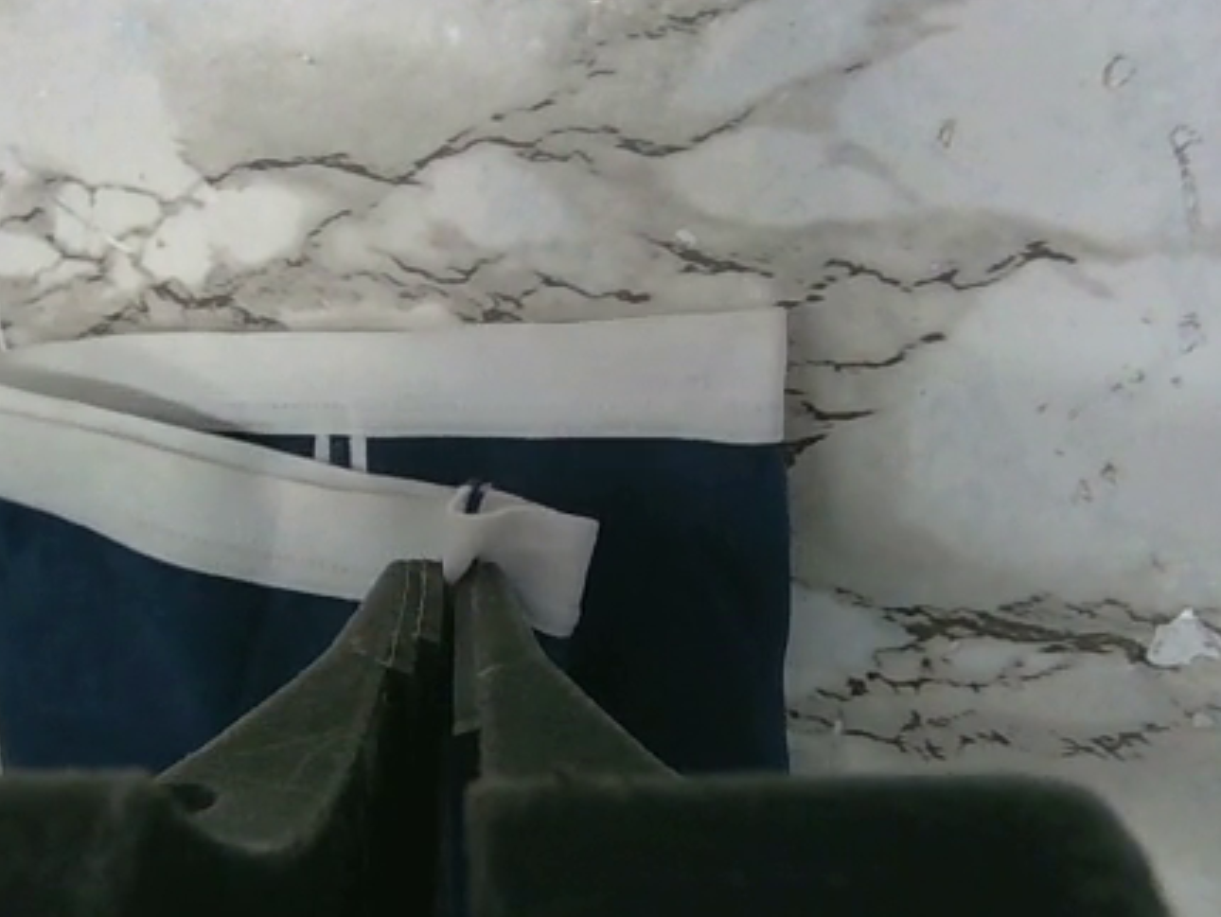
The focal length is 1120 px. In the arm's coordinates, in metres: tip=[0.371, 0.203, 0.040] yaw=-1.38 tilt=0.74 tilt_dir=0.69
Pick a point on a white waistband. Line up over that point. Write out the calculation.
White waistband: pixel (95, 432)
Where the gripper would land: (503, 550)
Gap right in the image ≈ -0.078 m
Gap up in the image ≈ 0.011 m
Image right, in the arm's axes = (cos(yaw), sin(yaw)) = (cos(-1.38), sin(-1.38)) = (0.190, -0.982)
Image up, in the arm's axes = (-sin(yaw), cos(yaw)) = (0.982, 0.190)
Move = gap right * image right + gap up * image up = -0.078 * (0.190, -0.982) + 0.011 * (0.982, 0.190) = (-0.004, 0.079) m
New position = tip + move = (0.371, 0.203) + (-0.004, 0.079) = (0.367, 0.282) m
Distance to move = sqrt((-0.004)^2 + 0.079^2) = 0.079 m
Already lined up (within 0.02 m)? 0.079 >= 0.02, so no
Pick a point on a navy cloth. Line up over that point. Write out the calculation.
Navy cloth: pixel (126, 660)
Where the gripper would land: (503, 550)
Gap right in the image ≈ -0.080 m
Gap up in the image ≈ -0.033 m
Image right, in the arm's axes = (cos(yaw), sin(yaw)) = (cos(-1.38), sin(-1.38)) = (0.190, -0.982)
Image up, in the arm's axes = (-sin(yaw), cos(yaw)) = (0.982, 0.190)
Move = gap right * image right + gap up * image up = -0.080 * (0.190, -0.982) + (-0.033) * (0.982, 0.190) = (-0.048, 0.072) m
New position = tip + move = (0.371, 0.203) + (-0.048, 0.072) = (0.323, 0.275) m
Distance to move = sqrt((-0.048)^2 + 0.072^2) = 0.087 m
Already lined up (within 0.02 m)? 0.087 >= 0.02, so no
